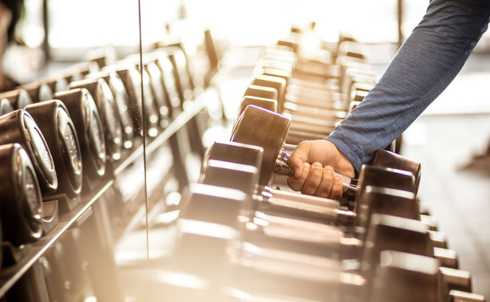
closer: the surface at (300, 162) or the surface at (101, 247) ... the surface at (300, 162)
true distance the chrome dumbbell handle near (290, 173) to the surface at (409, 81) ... 0.23m
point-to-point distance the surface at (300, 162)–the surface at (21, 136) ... 0.44m
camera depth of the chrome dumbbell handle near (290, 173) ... 1.23m
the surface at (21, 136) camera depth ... 1.25m
